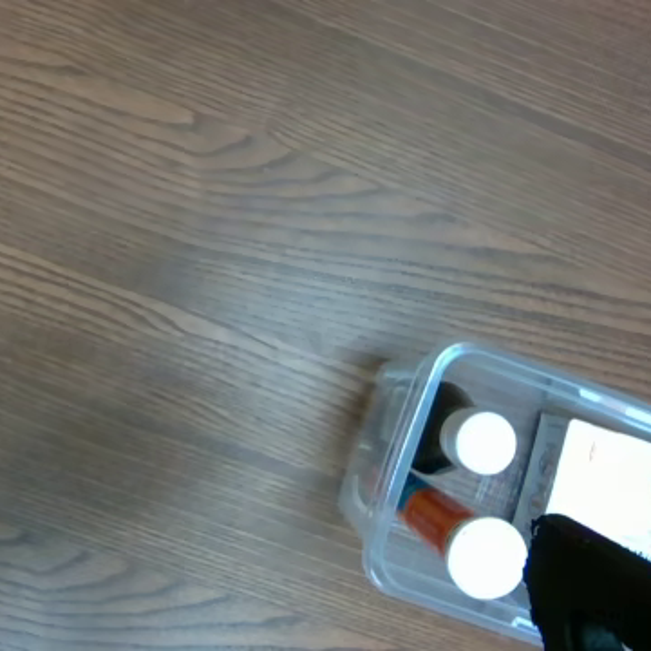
[request] left or right to line up w/ the container seen at (378, 489)?
a: right
b: left
[reply] a
[request] how far ahead of the gripper tips is the container seen at (378, 489) along its axis
a: 7 inches
b: 12 inches
c: 20 inches
[reply] a
